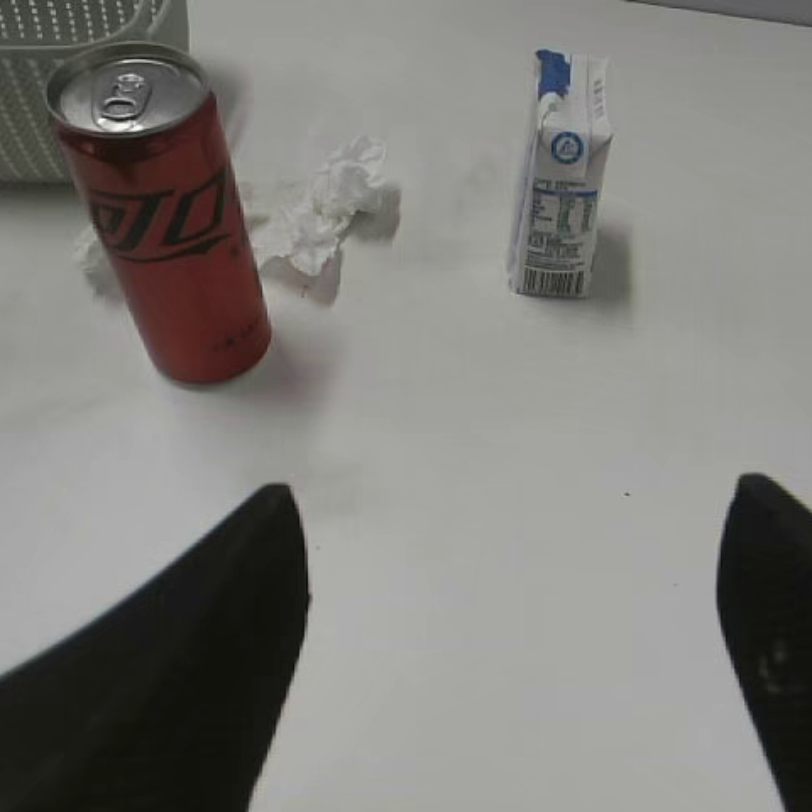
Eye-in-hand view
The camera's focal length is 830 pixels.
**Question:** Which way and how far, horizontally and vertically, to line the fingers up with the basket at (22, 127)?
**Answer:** left by 24 cm, then up by 1 cm

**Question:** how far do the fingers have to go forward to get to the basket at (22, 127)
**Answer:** 33 cm

